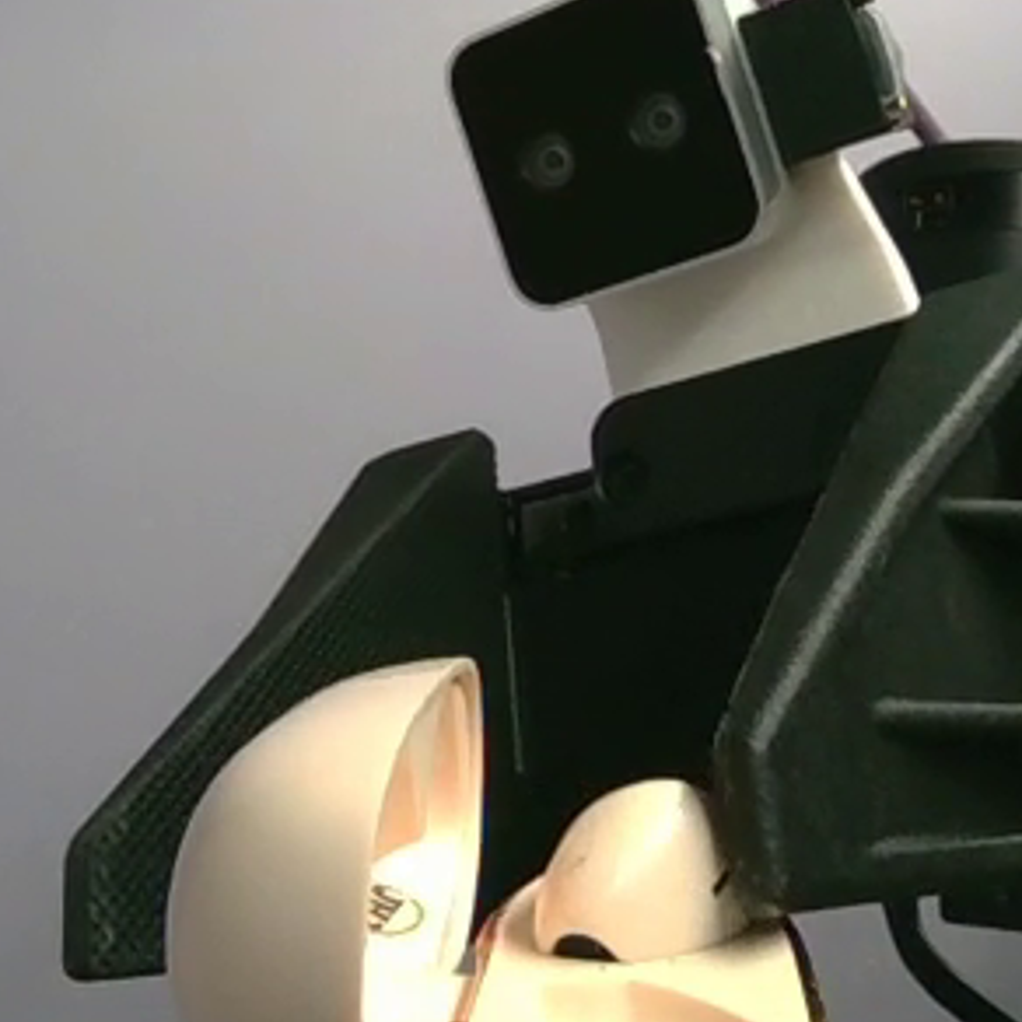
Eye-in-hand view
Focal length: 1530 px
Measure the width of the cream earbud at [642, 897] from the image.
0.015m

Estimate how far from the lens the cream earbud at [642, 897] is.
0.108m

